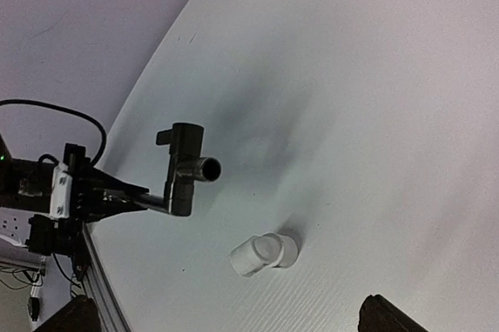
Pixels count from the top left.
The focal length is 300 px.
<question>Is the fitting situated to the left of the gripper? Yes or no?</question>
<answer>no</answer>
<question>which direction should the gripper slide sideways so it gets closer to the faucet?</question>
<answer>left</answer>
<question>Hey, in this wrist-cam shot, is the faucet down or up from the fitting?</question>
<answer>up</answer>
